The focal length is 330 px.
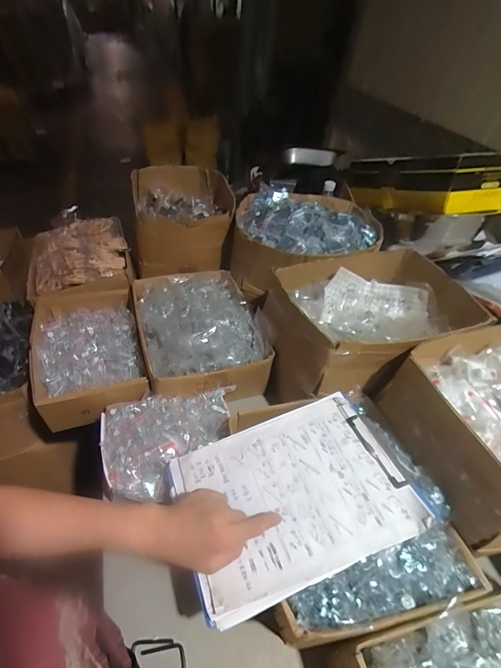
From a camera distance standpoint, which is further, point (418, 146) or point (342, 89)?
point (342, 89)

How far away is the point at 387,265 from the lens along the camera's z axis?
2.562 feet

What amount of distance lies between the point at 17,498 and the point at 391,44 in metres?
1.618

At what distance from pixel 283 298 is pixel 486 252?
1.160 ft

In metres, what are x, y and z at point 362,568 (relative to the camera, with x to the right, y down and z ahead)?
(0.134, 0.288, 0.399)

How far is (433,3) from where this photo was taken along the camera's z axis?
1143 mm

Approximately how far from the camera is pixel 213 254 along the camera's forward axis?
2.866 ft

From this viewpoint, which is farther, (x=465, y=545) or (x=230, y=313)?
(x=230, y=313)

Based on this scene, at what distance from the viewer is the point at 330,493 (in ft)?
1.457

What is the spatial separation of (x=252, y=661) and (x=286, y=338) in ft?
1.601

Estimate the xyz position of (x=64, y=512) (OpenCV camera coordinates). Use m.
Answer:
(-0.223, 0.213, 0.357)

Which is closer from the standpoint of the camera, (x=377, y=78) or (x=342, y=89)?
(x=377, y=78)

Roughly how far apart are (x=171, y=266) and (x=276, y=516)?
64.9 cm

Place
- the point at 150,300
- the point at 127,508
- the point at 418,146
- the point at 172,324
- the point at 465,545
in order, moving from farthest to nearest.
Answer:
1. the point at 418,146
2. the point at 150,300
3. the point at 172,324
4. the point at 465,545
5. the point at 127,508

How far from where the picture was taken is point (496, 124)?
0.936 metres

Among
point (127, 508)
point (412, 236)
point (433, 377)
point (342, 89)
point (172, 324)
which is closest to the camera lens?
point (127, 508)

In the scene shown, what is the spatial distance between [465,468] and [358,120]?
1257 mm

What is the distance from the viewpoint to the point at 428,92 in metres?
1.121

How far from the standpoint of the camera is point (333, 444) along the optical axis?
19.45 inches

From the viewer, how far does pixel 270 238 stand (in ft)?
2.616

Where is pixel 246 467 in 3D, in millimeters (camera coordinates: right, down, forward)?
(-10, 199, 479)

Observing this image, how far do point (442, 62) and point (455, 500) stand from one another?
1.187m

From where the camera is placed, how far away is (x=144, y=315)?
72.8cm
